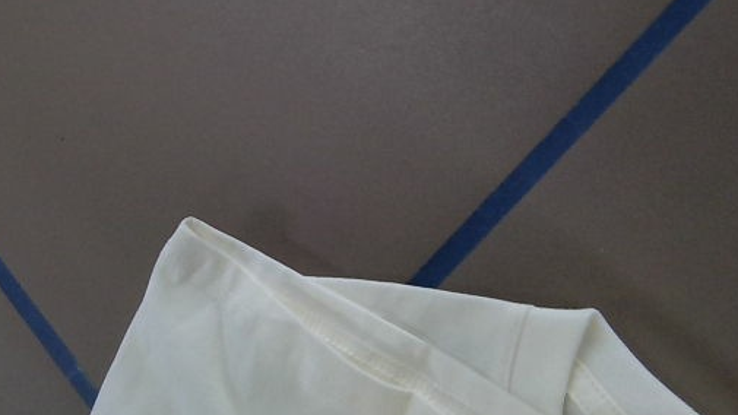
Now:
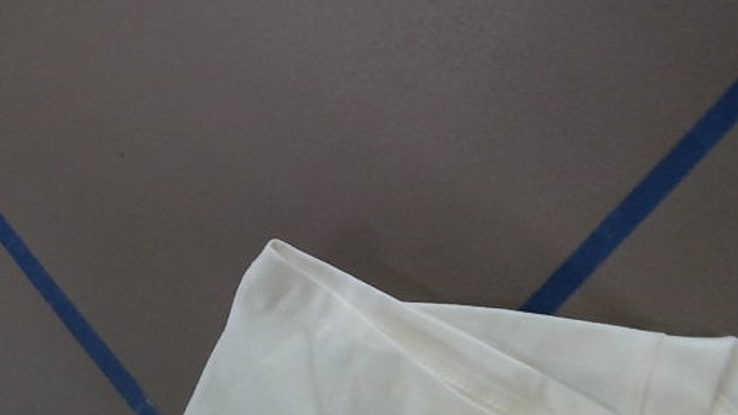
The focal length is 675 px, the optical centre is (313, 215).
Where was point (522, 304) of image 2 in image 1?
[412, 276]
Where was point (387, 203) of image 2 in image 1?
[294, 184]
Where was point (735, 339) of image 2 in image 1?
[595, 311]
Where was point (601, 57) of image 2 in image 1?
[488, 47]
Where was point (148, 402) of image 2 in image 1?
[79, 369]
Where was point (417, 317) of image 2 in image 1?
[316, 290]
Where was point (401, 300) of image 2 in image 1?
[303, 274]
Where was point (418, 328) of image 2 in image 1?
[315, 299]
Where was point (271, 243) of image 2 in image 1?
[185, 221]
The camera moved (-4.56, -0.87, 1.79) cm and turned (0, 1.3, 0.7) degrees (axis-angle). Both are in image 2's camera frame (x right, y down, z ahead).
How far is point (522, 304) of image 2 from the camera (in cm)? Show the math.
Match in image 1: (412, 276)
Lens distortion: small
Without the rotation = (412, 276) rotated by (0, -1.3, -0.7) degrees = (397, 275)
Parallax in x = 397 - 522 = -125 px
Pixels from centre = 397 - 313 = 84 px
Depth = (focal length * move right - pixels from centre * move ahead) / parallax = (675 * (-4.56) - 84 * 1.79) / (-125) = (-3078 - 150.36) / (-125) = -3228.36 / (-125) = 25.8 cm
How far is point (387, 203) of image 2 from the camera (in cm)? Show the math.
Match in image 1: (294, 184)
Lens distortion: small
Without the rotation = (294, 184) rotated by (0, -1.3, -0.7) degrees = (278, 184)
Parallax in x = 278 - 387 = -109 px
Pixels from centre = 278 - 313 = -35 px
Depth = (focal length * move right - pixels from centre * move ahead) / parallax = (675 * (-4.56) - (-35) * 1.79) / (-109) = (-3078 - (-62.65)) / (-109) = -3015.35 / (-109) = 27.7 cm
